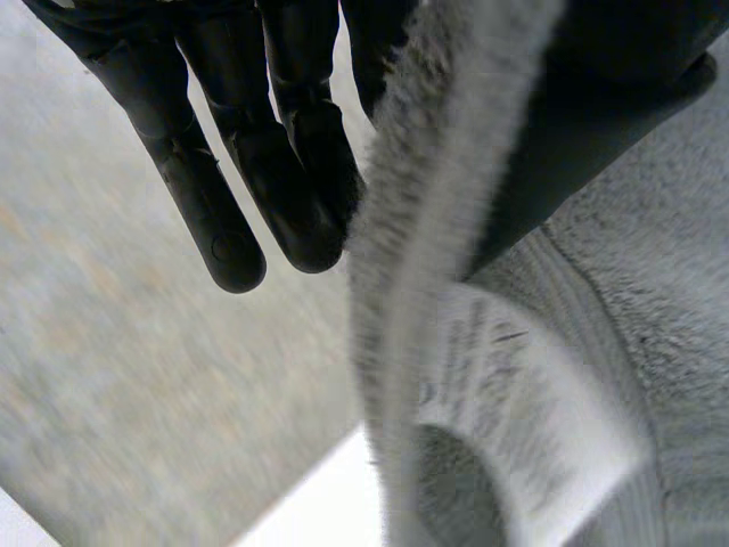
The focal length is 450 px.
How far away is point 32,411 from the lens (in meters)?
0.61

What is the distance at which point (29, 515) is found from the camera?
60.9 cm

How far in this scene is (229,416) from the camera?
0.70 m

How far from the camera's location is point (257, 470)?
2.343ft

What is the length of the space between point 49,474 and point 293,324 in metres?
0.40

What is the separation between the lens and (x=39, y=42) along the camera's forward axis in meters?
0.62

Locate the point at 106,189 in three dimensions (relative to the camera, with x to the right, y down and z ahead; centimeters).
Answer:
(-37.9, -12.8, 64.9)

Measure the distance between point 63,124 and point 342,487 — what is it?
25.76 inches

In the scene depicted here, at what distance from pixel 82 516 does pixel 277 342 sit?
0.36 m

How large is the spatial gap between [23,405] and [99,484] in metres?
0.15

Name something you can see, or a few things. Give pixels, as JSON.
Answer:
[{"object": "white care label", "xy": [524, 422]}]

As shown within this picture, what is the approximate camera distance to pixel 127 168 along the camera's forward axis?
25.93 inches

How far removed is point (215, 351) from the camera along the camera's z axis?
27.46 inches

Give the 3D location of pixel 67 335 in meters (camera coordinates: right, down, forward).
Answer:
(-0.424, 0.083, 0.631)

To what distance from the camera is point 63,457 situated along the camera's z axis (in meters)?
0.62
